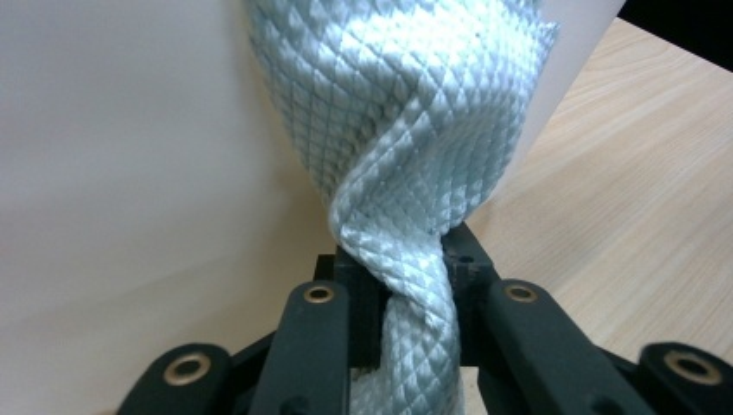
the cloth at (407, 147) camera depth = 0.07 metres.
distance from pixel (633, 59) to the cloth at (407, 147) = 0.39 metres.
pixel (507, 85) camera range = 0.07 metres.
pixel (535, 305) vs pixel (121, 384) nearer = Pixel (535, 305).
